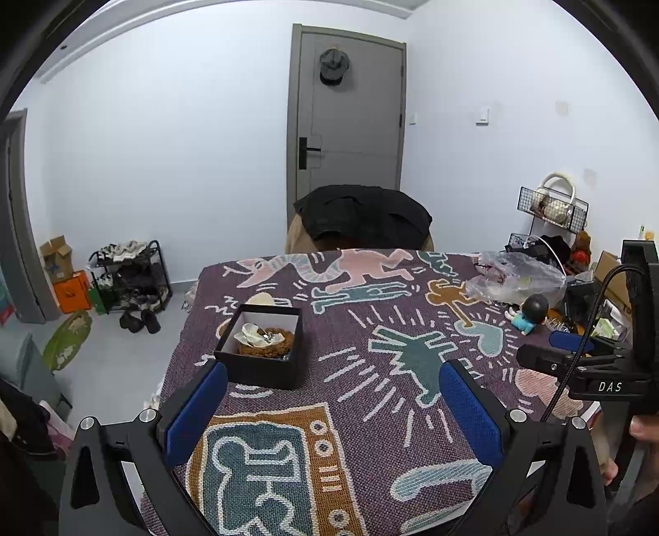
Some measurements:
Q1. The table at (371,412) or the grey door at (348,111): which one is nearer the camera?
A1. the table

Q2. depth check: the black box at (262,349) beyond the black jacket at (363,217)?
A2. no

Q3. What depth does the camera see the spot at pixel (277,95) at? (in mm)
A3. 1337 mm

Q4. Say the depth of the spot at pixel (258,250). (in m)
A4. 1.877 m

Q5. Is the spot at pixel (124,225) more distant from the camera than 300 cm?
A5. no

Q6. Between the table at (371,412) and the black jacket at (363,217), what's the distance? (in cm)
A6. 68.9 cm

